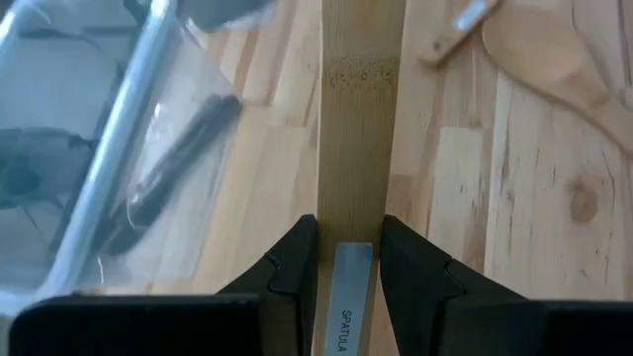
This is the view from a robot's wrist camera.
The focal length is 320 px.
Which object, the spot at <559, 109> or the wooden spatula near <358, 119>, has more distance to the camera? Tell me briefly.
The spot at <559, 109> is more distant.

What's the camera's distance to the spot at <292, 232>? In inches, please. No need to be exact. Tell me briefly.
Approximately 4 inches.

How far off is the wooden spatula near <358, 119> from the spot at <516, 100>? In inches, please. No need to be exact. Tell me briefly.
Close to 10 inches.

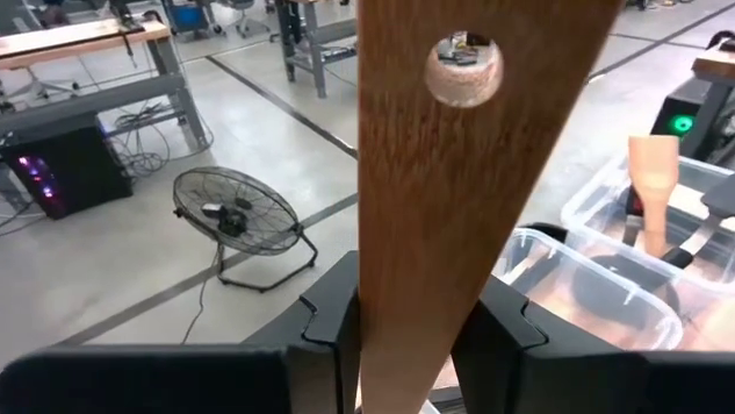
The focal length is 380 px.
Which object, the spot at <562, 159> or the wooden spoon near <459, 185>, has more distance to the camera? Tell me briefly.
The spot at <562, 159> is more distant.

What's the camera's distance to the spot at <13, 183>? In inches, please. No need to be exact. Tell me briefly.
Approximately 88 inches.

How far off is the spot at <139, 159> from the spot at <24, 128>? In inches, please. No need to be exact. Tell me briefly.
Close to 25 inches.

